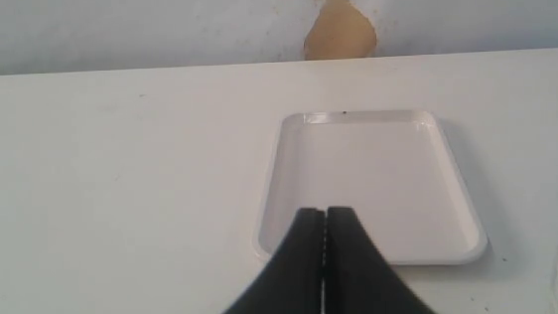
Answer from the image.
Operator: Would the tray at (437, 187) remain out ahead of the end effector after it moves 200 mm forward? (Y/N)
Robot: Y
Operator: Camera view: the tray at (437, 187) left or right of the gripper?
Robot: right
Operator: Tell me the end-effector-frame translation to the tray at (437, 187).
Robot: 108 mm right / 153 mm down / 286 mm forward
